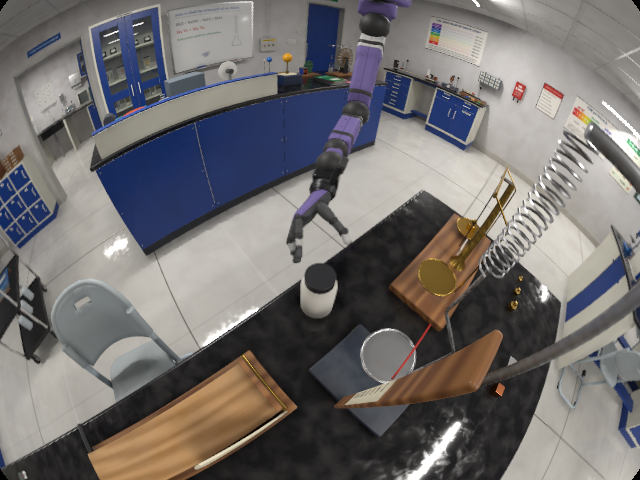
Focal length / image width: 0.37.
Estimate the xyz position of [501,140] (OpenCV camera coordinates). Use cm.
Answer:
(321.3, -176.1, 307.5)

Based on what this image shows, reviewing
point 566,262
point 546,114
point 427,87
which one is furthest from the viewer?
point 427,87

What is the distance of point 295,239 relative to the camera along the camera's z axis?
482 millimetres

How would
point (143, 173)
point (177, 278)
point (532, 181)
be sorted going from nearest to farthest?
point (143, 173) < point (177, 278) < point (532, 181)

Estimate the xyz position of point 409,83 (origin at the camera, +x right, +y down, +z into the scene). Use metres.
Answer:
(1.580, -2.762, 3.348)

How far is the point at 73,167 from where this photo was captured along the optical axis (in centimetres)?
259.1

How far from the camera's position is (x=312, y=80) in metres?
2.00

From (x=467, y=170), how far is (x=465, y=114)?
1.02m

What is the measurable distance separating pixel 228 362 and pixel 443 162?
135.76 inches

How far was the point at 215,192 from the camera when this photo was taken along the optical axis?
69.68 inches

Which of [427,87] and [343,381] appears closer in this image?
[343,381]

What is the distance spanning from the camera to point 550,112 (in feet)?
6.83

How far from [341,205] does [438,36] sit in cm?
394.7

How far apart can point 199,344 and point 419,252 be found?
1324 millimetres

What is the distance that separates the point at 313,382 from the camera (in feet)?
1.35

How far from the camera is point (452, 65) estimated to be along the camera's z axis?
2973mm

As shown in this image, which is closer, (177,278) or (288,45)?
(177,278)

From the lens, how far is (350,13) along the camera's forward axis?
10.590ft

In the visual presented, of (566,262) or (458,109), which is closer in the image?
(566,262)

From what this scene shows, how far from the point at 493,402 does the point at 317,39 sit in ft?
17.36

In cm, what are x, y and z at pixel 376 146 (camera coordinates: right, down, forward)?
(76.6, -126.7, 298.4)

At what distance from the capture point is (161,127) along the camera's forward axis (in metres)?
1.15

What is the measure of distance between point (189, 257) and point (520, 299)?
196.8cm
